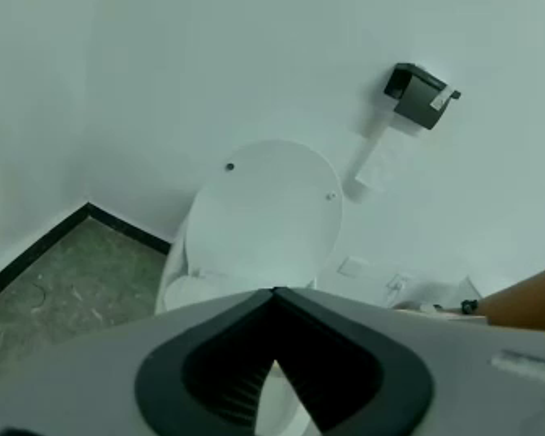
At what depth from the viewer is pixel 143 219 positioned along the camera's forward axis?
1.02 m

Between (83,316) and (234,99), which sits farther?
(83,316)

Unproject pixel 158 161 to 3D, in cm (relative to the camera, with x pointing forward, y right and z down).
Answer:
(83.8, -42.7, -20.3)

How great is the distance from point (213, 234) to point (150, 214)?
575 mm

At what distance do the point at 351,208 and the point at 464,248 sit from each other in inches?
20.93

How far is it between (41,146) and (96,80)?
317 millimetres

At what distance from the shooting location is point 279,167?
52.1 cm

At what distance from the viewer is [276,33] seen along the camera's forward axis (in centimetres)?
55.4

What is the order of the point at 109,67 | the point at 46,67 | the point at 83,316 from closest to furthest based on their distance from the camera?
the point at 46,67 < the point at 109,67 < the point at 83,316

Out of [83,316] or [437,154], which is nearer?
[437,154]

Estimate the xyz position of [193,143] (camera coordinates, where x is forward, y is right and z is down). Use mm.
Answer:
(779, -269, -250)

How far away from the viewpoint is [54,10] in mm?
391

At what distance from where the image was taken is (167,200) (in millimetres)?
931

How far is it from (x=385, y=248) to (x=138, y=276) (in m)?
1.01

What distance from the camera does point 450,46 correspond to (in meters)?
0.50

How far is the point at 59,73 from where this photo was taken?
0.55 metres

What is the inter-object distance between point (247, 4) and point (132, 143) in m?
0.64

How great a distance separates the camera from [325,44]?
558 millimetres

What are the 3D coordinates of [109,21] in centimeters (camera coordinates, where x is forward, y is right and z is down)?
(56.0, -55.4, -64.3)

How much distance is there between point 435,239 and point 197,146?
3.095 feet

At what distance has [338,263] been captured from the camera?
0.98 metres

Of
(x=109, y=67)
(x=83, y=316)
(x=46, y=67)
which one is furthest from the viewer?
(x=83, y=316)

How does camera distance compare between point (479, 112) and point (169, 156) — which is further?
point (169, 156)
